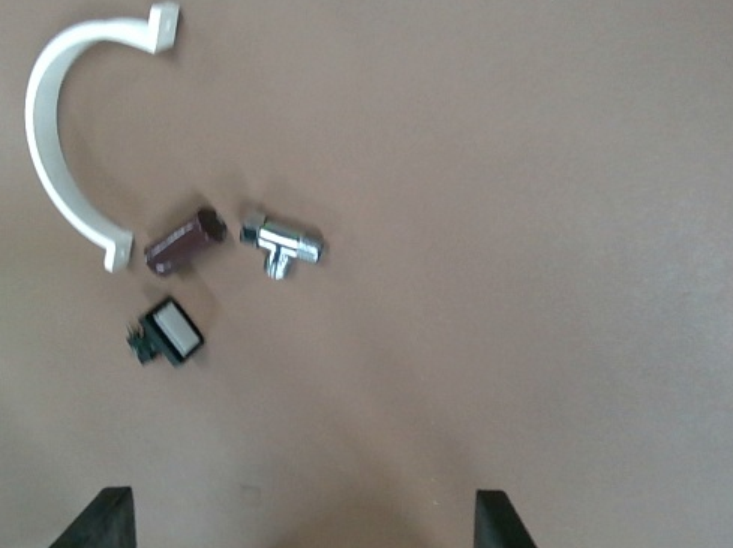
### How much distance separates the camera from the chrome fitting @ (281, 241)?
16.1 inches

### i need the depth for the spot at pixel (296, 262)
17.1 inches

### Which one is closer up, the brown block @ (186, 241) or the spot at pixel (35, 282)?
The brown block @ (186, 241)

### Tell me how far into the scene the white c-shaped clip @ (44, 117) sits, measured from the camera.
16.5 inches

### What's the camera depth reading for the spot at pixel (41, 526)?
25.2 inches

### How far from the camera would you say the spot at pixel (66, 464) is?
23.1 inches

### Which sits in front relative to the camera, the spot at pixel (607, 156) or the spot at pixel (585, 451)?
The spot at pixel (607, 156)

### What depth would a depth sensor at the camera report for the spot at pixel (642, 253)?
14.9 inches

